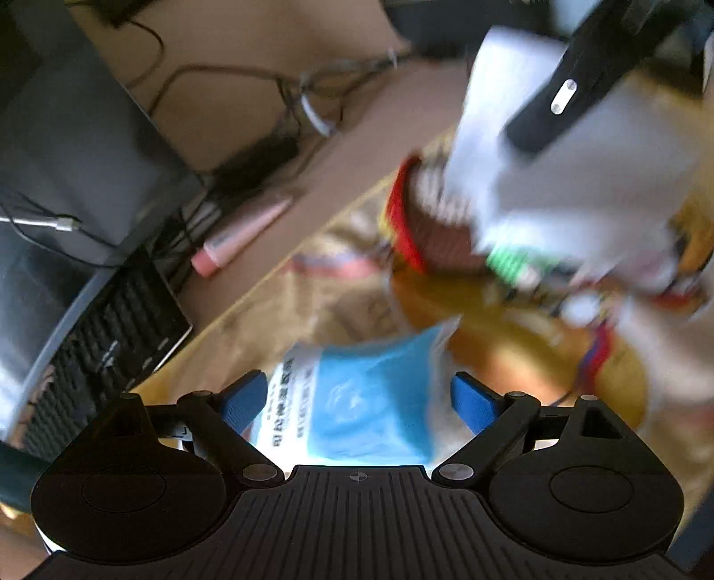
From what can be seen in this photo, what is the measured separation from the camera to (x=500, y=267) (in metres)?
0.17

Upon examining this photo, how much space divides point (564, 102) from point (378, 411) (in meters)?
0.13

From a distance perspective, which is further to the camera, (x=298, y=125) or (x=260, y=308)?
(x=298, y=125)

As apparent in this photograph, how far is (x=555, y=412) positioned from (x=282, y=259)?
0.26m

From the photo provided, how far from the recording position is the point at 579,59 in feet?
0.23

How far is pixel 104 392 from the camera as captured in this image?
0.27 metres

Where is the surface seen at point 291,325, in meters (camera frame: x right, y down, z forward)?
(-0.050, 0.023, 0.244)

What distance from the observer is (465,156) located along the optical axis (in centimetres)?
14.5

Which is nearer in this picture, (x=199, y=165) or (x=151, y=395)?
(x=151, y=395)

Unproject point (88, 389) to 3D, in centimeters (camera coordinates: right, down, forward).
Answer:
(-29.8, 10.5, 26.9)

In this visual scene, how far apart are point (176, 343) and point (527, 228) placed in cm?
29.5

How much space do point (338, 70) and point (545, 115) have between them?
0.37m

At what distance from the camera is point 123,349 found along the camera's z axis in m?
0.28

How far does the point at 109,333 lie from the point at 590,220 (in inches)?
16.25

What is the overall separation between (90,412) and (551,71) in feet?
1.49

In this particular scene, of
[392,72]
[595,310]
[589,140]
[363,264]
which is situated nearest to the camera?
[589,140]

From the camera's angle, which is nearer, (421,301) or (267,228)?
(421,301)

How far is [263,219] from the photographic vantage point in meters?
0.33

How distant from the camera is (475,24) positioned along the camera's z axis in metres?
0.23

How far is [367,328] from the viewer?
215 mm

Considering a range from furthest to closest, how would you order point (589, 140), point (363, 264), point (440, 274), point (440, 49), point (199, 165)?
point (199, 165) → point (440, 49) → point (363, 264) → point (440, 274) → point (589, 140)

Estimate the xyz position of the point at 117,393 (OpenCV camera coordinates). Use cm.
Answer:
(-24.3, 10.0, 26.2)

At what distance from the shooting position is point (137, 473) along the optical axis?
2.01 inches
